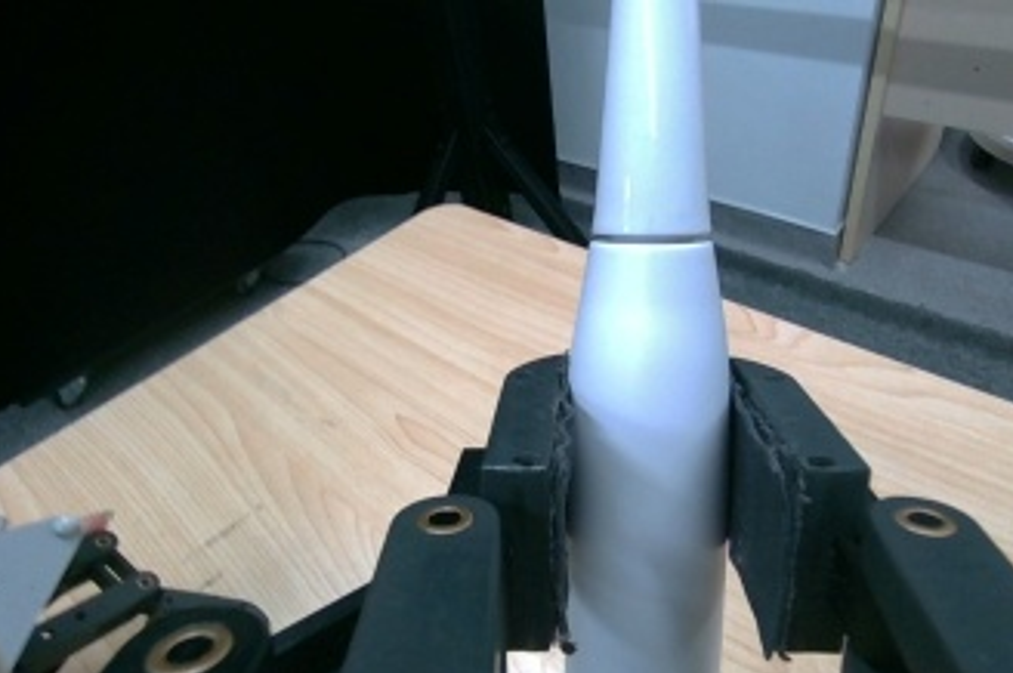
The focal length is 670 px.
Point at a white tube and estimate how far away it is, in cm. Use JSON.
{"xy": [647, 359], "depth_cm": 8.8}
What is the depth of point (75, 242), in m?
1.143
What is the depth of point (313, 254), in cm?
157.4
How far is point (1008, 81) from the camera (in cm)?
103.4
